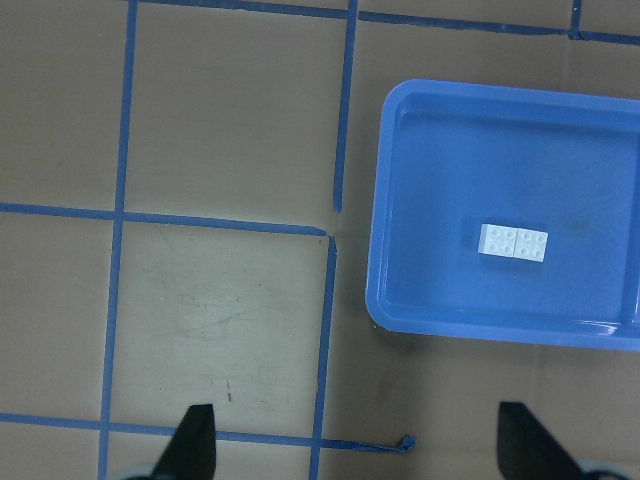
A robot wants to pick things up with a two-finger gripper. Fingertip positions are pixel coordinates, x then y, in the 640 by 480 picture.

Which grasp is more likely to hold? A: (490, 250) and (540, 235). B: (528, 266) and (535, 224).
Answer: B

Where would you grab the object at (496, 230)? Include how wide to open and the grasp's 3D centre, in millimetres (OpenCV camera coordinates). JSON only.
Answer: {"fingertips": [[505, 265], [512, 218]], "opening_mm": 53, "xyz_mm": [205, 3, 515]}

